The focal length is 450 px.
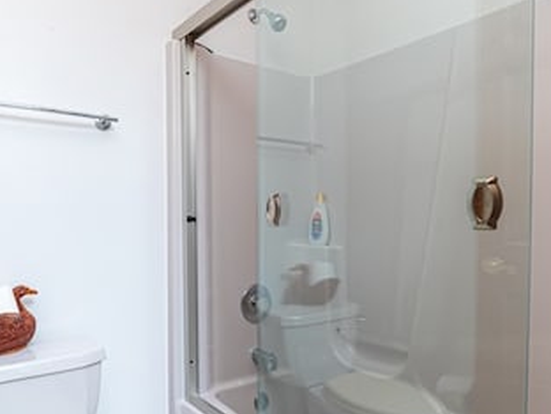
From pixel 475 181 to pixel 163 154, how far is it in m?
1.08

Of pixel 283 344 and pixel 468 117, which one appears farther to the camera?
pixel 283 344

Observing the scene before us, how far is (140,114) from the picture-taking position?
1688 millimetres

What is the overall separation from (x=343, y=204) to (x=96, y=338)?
1.03m

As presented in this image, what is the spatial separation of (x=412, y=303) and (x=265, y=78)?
100 centimetres

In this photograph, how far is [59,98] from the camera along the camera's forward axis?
1508 millimetres

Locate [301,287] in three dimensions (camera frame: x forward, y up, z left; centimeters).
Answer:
(177, -32, -9)

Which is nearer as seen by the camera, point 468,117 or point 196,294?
point 468,117

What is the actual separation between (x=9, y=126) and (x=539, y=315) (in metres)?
1.72

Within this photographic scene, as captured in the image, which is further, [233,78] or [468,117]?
[233,78]

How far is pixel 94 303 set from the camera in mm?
1549

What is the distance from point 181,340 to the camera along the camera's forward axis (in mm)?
1681

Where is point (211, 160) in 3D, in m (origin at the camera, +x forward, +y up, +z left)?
(1.84, 0.18, 0.27)

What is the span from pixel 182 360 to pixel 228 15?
1272 mm

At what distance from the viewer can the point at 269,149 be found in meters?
1.81

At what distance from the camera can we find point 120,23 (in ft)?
5.45

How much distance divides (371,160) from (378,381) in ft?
2.59

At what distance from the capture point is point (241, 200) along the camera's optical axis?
75.6 inches

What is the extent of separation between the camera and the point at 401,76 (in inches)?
63.6

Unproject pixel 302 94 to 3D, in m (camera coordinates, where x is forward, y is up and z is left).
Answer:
(1.81, 0.42, -0.09)

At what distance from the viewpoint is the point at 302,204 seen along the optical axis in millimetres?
1762
